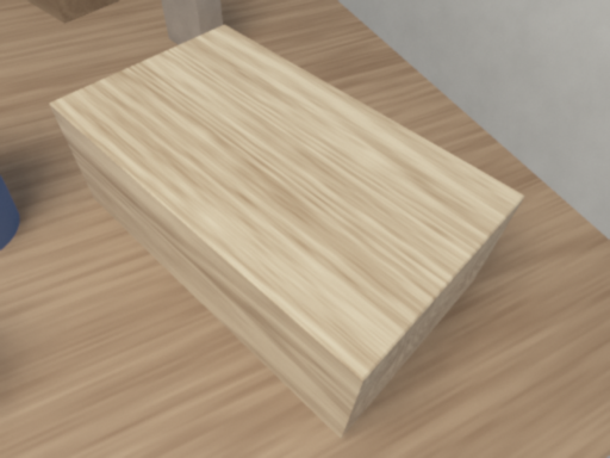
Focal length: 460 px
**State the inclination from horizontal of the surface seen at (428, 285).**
About 0°

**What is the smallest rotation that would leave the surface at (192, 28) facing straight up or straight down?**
About 90°

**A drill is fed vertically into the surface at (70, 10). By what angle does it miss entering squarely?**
About 90°

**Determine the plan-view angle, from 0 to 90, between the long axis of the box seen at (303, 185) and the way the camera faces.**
About 50°

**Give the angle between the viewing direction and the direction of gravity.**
About 38°

